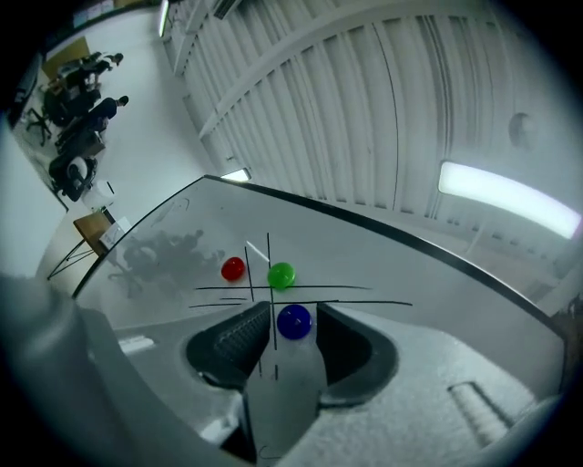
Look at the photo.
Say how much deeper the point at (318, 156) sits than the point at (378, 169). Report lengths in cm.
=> Approx. 36 cm
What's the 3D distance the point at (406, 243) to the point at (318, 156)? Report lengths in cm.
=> Approx. 161 cm
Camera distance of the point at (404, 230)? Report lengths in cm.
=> Approx. 109 cm
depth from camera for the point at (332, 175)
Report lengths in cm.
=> Approx. 150 cm
